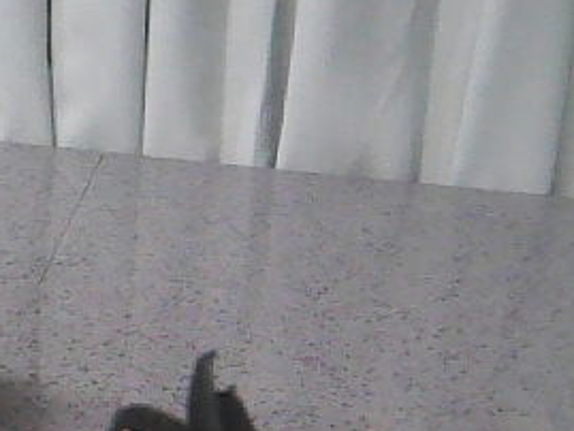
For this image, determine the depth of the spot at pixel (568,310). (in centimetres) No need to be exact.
66 centimetres.

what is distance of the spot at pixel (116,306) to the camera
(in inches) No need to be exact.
24 inches.

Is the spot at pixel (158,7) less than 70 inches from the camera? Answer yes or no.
Yes.

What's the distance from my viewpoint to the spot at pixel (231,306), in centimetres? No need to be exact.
61 centimetres.

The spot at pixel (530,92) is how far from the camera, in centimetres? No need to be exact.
82 centimetres.

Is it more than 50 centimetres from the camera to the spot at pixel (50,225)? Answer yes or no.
Yes.

